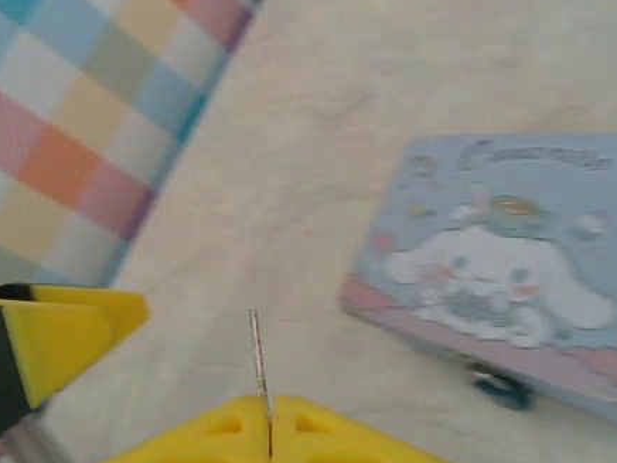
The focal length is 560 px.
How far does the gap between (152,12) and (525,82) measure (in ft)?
1.918

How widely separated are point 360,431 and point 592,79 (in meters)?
0.400

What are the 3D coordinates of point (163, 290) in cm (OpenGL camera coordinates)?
(-16.9, -6.9, -63.7)

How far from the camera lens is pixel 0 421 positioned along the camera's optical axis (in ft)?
0.565

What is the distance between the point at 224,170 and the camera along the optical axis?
0.679 metres

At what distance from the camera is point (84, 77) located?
0.746 meters

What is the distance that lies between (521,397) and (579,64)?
246 mm

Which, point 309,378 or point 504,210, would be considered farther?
point 309,378

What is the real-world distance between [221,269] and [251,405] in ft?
1.651

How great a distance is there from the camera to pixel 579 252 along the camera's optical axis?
27.3cm

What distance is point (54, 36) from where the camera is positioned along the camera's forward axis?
71.4cm

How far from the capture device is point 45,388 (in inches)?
7.05

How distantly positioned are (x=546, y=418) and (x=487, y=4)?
0.363 meters

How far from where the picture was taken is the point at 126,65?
2.583 feet

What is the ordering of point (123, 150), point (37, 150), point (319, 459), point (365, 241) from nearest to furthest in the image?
point (319, 459), point (365, 241), point (37, 150), point (123, 150)

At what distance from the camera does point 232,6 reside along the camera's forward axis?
90.3cm

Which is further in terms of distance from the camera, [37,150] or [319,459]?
[37,150]

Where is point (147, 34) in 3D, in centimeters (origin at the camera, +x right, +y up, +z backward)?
(-24.0, 29.4, -80.5)

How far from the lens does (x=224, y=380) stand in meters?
0.501

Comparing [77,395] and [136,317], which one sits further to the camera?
[77,395]

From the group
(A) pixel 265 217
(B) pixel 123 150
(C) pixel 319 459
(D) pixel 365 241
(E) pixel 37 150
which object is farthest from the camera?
(B) pixel 123 150

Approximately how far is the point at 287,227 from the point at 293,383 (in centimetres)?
15.8

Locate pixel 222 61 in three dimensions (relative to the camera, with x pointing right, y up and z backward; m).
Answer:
(-0.142, 0.280, -0.901)
